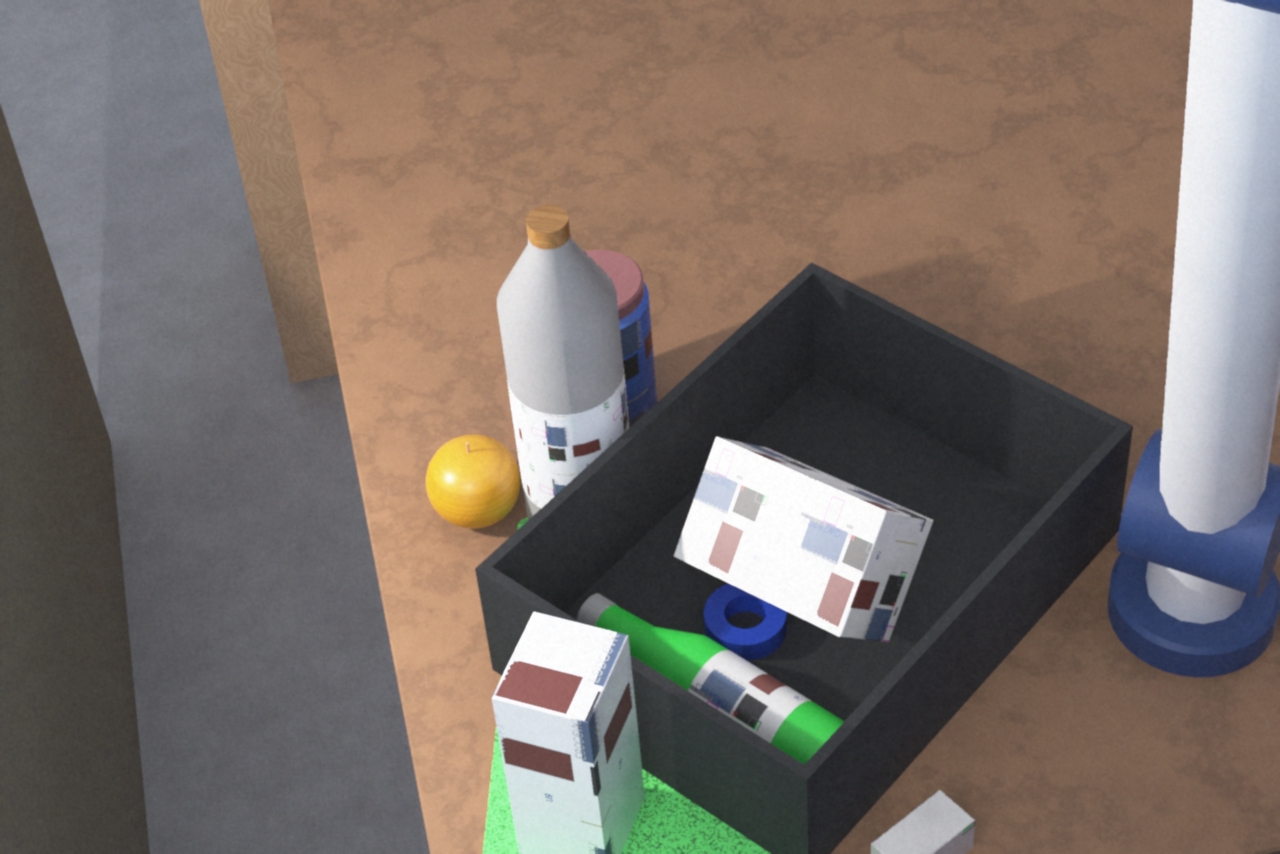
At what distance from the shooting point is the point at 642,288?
187.9 centimetres

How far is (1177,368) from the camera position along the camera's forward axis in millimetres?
1552

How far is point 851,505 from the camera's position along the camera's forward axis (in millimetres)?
1716

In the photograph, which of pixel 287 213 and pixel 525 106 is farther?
pixel 287 213

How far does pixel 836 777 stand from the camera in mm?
1628

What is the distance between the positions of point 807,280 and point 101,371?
1.54 metres

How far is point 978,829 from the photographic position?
1.69 m

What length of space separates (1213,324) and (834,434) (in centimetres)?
51.7

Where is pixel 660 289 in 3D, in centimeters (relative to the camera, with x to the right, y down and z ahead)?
(1.8, -12.0, 208.9)

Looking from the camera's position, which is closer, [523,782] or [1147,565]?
[523,782]

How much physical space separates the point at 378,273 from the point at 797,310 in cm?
41.2

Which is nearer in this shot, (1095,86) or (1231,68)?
(1231,68)

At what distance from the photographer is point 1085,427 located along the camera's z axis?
1809 millimetres

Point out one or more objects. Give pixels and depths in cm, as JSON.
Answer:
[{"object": "box", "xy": [803, 540], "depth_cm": 173.7}]

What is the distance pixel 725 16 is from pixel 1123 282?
0.52 metres

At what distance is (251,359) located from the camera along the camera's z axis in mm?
3201

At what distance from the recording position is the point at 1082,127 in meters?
2.20

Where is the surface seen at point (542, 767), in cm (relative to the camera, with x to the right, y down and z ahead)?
(-6.5, 22.7, 160.1)
